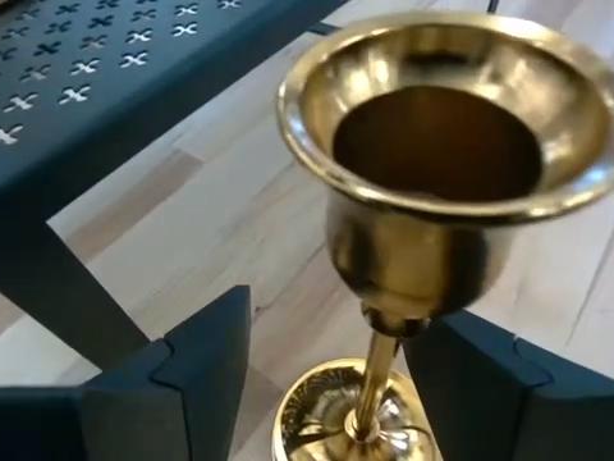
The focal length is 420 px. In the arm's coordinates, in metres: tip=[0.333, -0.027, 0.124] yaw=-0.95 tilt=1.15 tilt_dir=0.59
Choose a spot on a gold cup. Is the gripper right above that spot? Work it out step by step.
Gold cup: at (461, 121)
Spot straight below the gripper: (327, 307)
Offset right in the picture: about 0.015 m
Offset up in the picture: about -0.003 m
Picture right, in the arm's axes = (cos(yaw), sin(yaw)) = (cos(-0.95), sin(-0.95)) = (0.582, -0.813)
Picture up, in the arm's axes = (-sin(yaw), cos(yaw)) = (0.813, 0.582)
Move = offset right * picture right + offset up * picture up = 0.015 * (0.582, -0.813) + (-0.003) * (0.813, 0.582) = (0.006, -0.014) m
Target = tip + move = (0.333, -0.027) + (0.006, -0.014) = (0.339, -0.041) m
Distance to move = sqrt(0.006^2 + (-0.014)^2) = 0.015 m
Lined up (within 0.02 m)? 0.015 < 0.02, so yes
